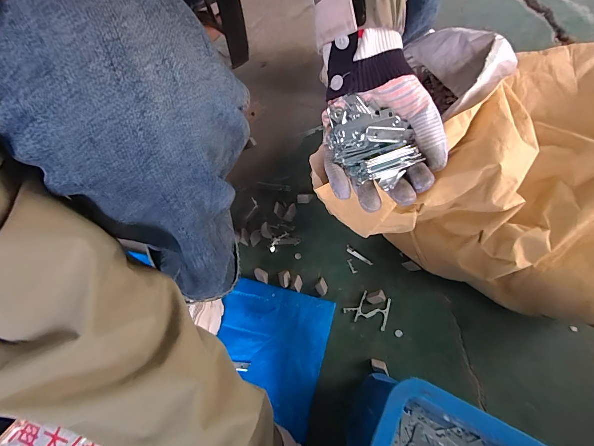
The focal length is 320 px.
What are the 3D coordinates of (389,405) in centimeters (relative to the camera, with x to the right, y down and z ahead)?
(8.4, 16.5, 29.3)

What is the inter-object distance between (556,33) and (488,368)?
766 millimetres

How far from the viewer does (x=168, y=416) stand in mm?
248

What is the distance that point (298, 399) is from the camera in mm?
470

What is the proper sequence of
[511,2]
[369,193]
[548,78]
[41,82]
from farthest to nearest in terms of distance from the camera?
1. [511,2]
2. [548,78]
3. [369,193]
4. [41,82]

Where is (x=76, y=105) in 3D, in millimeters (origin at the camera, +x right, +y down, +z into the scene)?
(-87, -46, 128)

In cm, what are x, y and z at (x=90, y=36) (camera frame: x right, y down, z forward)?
(-8.0, -7.2, 12.5)

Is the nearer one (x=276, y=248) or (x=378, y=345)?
(x=378, y=345)

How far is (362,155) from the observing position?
0.269 metres

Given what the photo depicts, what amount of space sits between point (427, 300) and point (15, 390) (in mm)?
514

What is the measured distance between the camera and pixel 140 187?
161mm

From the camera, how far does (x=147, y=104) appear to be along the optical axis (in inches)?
5.38

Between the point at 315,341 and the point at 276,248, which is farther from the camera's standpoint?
the point at 276,248

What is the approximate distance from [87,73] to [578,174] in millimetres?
582

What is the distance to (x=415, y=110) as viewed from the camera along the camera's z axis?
0.876 feet

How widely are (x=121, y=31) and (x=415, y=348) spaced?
0.531 m

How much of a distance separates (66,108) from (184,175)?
5.7 centimetres

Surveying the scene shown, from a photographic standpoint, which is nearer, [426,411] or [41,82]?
[41,82]

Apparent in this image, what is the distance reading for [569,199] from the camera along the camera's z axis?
0.449 m

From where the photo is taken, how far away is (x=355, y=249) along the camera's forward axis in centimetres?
56.6

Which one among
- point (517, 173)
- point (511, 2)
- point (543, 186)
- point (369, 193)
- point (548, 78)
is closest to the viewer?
point (369, 193)

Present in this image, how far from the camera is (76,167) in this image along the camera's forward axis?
147 mm

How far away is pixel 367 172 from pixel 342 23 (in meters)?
0.115
